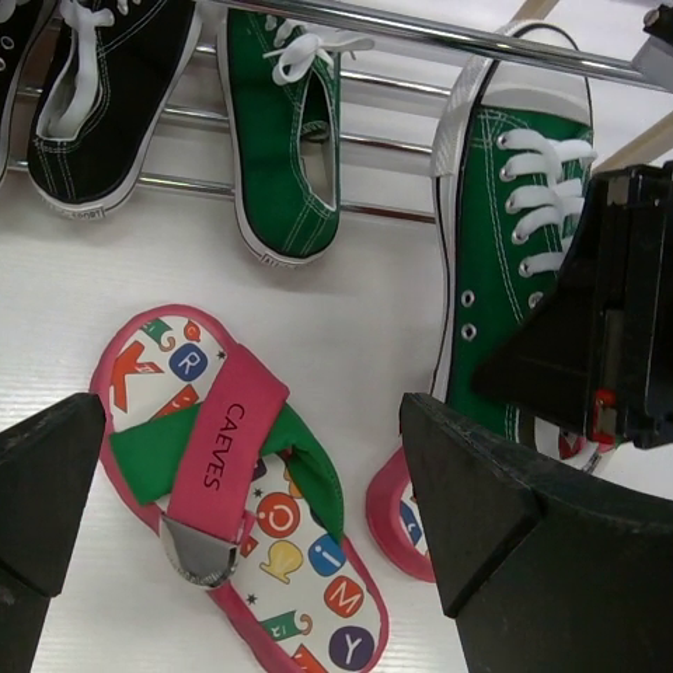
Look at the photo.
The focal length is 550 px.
Between the green sneaker seen at x=278, y=69 and the chrome rod seen at x=204, y=188, the end-of-arm tool is nearest to the green sneaker.
The left-right offset of the dark sneaker seen at x=122, y=52 with respect to the end effector is 83 millimetres to the left.
The dark sneaker seen at x=122, y=52 lies ahead of the gripper tips, along the gripper axis, by 261 millimetres.
